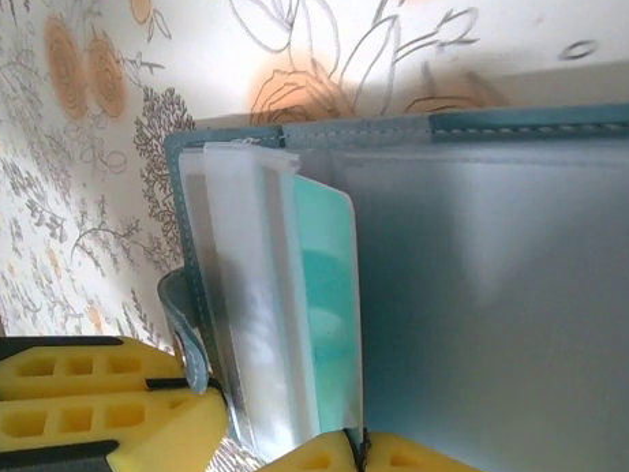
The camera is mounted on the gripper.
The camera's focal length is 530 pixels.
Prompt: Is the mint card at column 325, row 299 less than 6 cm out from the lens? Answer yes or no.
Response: no

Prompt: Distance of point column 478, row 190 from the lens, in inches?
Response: 3.4

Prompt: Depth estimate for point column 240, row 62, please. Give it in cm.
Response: 13.0

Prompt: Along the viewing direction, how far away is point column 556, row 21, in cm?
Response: 7.1

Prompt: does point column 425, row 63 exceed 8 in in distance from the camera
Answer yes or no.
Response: no

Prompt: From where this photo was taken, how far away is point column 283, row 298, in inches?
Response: 5.0

